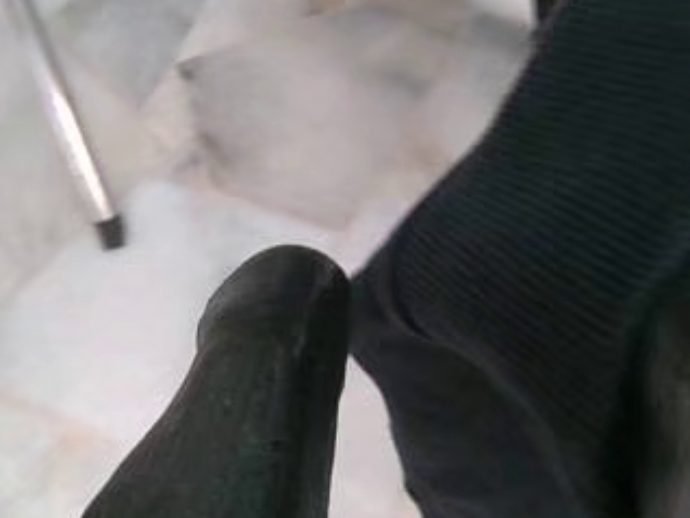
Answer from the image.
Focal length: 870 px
**Question:** Estimate depth: the spot at pixel (593, 343). Measure in m. No need to be exact. Number only.
**Answer:** 0.08

**Question:** What's the z-distance of the spot at pixel (105, 178) from the camera (m)? No need to be exact. Number only.
**Answer:** 0.99

**Question:** So how much further back is the spot at pixel (150, 152) than the spot at pixel (573, 315), then (m)? No need to be exact. Number only.
**Answer:** 0.91

**Question:** What's the range from the camera to the spot at pixel (109, 508) (m)? No need to be exact. Number only.
**Answer:** 0.06

**Question:** Order the spot at pixel (187, 27) and the spot at pixel (573, 261) by distance to the camera: which is closest?
**Answer:** spot at pixel (573, 261)

**Question:** Compute the norm of the vector from the spot at pixel (109, 508) to the spot at pixel (573, 315). Measure in m. No need to be exact. Number only.
**Answer:** 0.05

